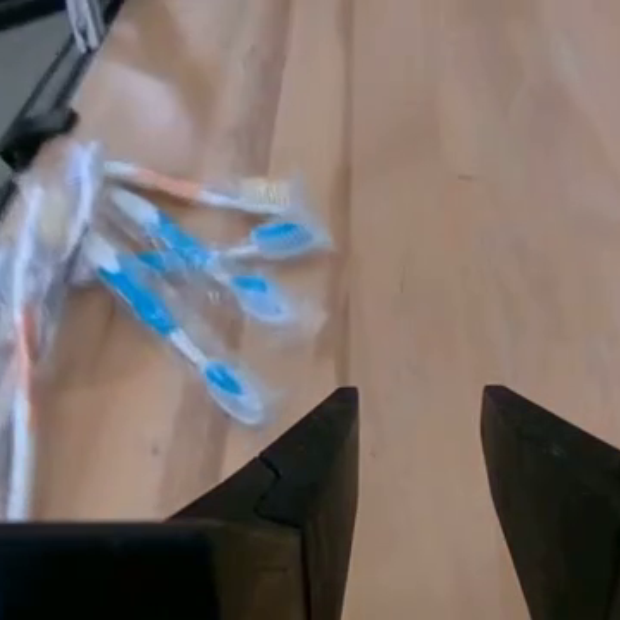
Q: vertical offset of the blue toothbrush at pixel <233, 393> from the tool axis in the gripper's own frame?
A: Down 5.0 centimetres
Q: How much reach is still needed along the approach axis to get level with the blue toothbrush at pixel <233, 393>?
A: ~9.5 centimetres
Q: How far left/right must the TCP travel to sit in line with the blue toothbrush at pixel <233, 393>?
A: Left 6.2 centimetres
